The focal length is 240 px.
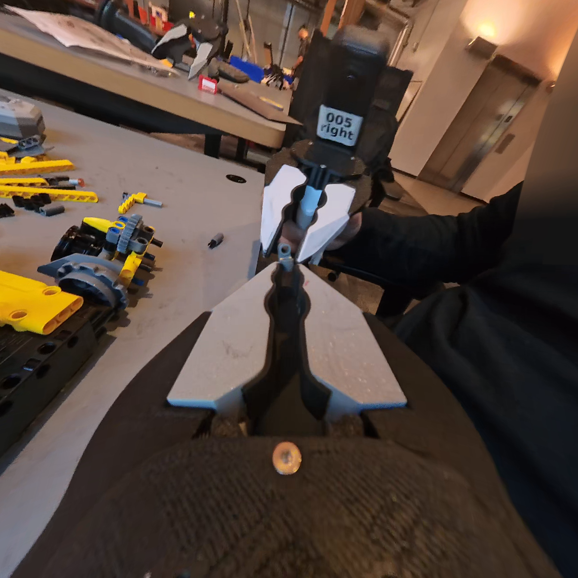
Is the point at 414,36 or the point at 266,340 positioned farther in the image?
the point at 414,36

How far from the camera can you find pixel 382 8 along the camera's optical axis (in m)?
4.608

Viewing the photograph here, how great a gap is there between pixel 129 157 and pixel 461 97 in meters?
5.892

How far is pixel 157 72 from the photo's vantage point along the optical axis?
476 millimetres

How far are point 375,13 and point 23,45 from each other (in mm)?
6918

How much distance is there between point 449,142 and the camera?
15.457 feet

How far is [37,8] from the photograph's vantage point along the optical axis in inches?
23.33

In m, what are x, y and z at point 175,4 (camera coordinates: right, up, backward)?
(-2.093, 5.241, -4.465)

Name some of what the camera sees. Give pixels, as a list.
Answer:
- light grey rod (308, 206)

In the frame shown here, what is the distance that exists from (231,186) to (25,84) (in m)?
0.426

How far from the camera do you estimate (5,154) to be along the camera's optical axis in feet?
0.835

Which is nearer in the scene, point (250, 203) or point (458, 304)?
point (458, 304)

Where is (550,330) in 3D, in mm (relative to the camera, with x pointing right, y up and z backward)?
(176, -28, -163)

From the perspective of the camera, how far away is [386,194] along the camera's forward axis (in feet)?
3.039

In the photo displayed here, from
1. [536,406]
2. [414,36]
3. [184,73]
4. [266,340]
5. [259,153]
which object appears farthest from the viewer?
[414,36]

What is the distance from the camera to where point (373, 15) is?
4.782 metres

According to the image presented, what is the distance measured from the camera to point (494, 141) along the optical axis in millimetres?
4567

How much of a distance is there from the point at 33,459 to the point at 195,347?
0.098 metres
